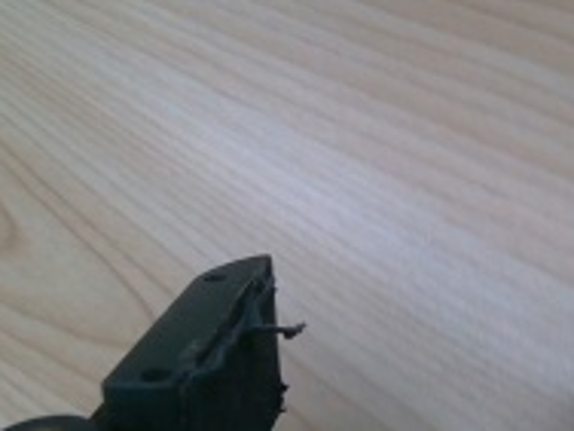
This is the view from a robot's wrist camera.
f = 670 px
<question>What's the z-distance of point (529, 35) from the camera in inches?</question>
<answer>Somewhere near 7 in.</answer>
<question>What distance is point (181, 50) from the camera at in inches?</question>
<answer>I'd say 7 in.</answer>
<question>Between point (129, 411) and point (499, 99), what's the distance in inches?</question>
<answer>5 in</answer>
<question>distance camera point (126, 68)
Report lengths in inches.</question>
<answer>About 7 in.</answer>
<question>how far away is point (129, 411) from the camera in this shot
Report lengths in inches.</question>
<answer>The depth is 3 in.</answer>
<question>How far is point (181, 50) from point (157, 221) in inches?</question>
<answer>2 in</answer>
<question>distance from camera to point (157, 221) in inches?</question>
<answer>6 in.</answer>
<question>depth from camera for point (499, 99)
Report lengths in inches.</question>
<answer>It's 6 in away.</answer>
